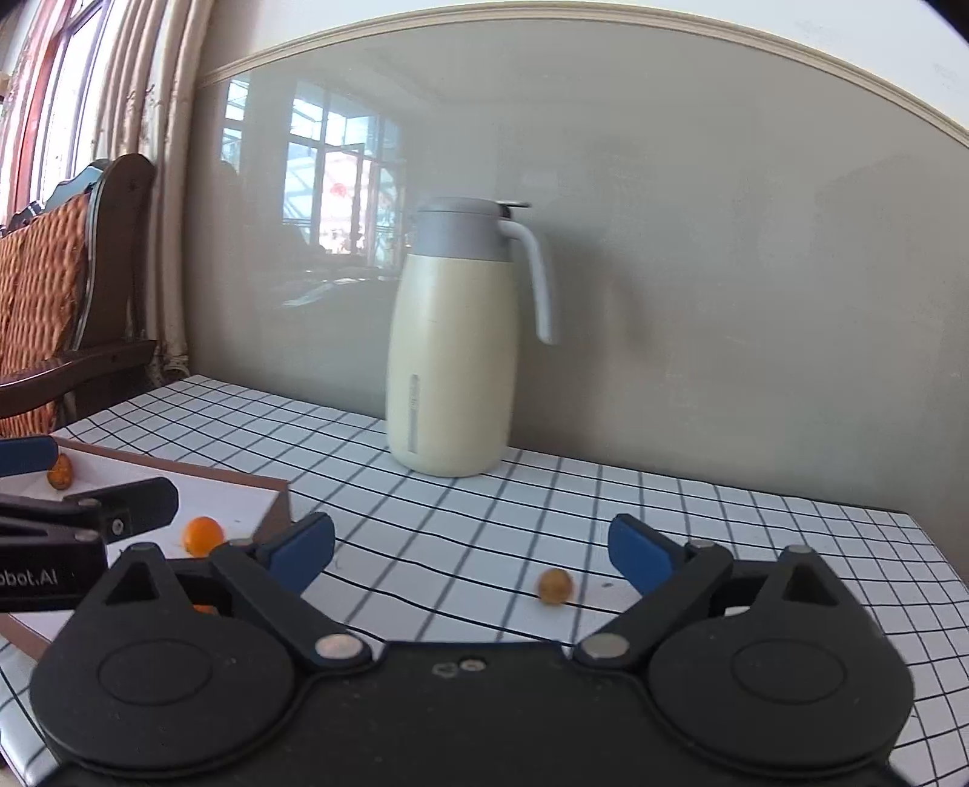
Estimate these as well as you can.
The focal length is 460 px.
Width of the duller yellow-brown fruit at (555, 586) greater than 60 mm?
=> no
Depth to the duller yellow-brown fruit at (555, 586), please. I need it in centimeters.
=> 29 cm
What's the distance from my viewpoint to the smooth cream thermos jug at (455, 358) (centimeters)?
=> 41 cm
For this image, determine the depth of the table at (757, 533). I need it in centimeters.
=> 38 cm
